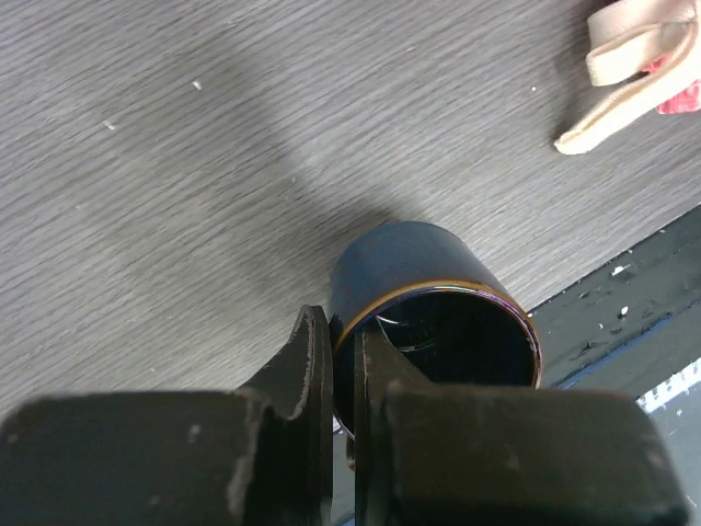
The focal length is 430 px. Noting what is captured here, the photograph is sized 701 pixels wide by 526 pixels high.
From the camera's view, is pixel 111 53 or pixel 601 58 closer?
pixel 111 53

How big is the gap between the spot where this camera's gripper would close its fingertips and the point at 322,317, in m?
0.018

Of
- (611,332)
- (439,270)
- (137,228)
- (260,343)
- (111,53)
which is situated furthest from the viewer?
(611,332)

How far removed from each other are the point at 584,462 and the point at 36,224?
0.610 feet

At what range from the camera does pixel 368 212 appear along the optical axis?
0.627 feet

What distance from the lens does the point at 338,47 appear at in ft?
0.544

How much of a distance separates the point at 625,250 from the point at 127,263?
0.835 ft

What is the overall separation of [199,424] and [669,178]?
278 mm

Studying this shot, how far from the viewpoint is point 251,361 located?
7.82 inches

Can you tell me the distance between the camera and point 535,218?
0.216m

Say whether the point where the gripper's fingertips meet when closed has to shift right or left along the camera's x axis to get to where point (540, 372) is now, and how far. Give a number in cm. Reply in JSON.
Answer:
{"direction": "right", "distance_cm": 5.9}

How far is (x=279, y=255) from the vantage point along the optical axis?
0.611 ft

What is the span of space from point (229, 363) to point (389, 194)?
0.345ft

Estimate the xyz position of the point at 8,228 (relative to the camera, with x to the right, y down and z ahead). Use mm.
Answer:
(-125, -13, 155)

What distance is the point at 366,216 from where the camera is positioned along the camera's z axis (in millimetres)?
191

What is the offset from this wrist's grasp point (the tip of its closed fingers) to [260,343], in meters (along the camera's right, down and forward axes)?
(-0.039, 0.018, 0.048)

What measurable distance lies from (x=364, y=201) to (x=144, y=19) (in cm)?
10.5

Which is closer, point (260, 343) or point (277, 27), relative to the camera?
point (277, 27)

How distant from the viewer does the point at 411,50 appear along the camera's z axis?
174 mm

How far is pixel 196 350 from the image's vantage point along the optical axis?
19.0cm

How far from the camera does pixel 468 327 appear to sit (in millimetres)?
158

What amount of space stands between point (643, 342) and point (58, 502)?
12.24 inches

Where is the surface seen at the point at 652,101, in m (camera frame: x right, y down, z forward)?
(0.121, -0.066, 0.170)

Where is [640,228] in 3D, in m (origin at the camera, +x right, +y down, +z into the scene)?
(0.161, -0.020, 0.237)

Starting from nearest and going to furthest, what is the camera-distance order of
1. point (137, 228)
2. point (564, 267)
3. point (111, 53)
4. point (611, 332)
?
point (111, 53) < point (137, 228) < point (564, 267) < point (611, 332)

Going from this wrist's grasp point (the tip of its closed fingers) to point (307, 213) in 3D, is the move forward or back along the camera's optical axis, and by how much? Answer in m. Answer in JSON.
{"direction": "forward", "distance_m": 0.034}

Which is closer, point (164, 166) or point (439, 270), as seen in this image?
point (439, 270)
